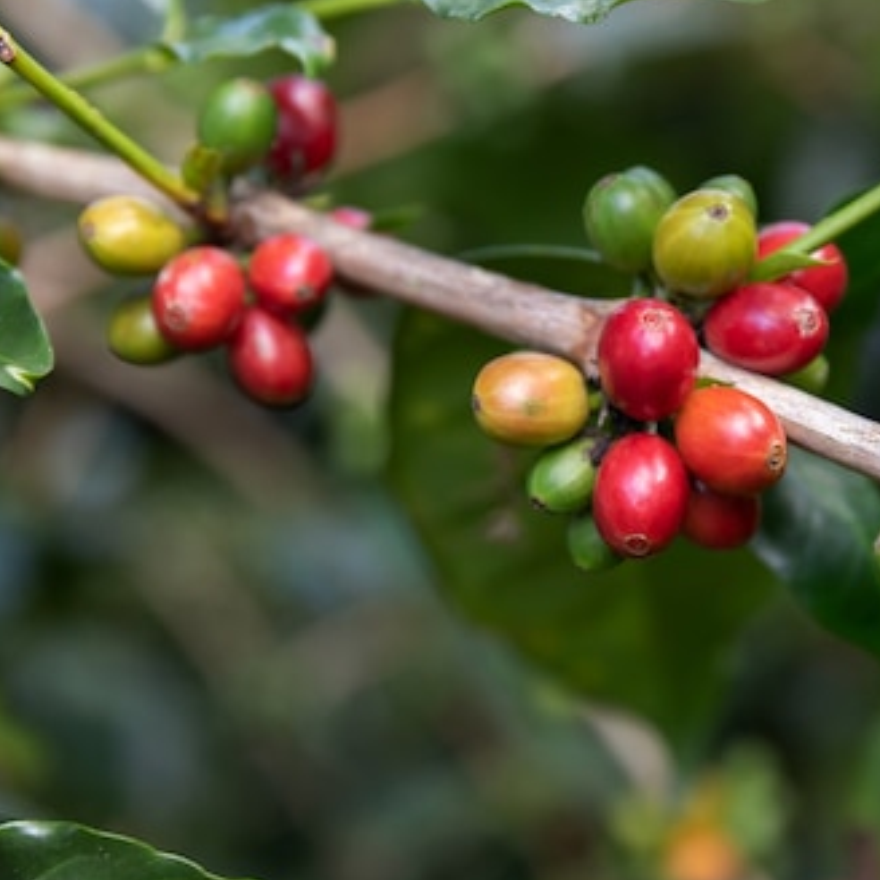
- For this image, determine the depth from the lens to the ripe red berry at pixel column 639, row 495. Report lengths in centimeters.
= 30.7
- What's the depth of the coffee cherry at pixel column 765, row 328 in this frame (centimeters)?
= 31.9
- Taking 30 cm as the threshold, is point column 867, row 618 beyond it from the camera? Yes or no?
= Yes
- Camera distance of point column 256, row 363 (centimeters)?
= 34.7
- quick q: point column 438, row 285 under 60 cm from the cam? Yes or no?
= Yes
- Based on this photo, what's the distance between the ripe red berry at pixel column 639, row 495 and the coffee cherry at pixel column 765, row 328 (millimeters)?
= 29
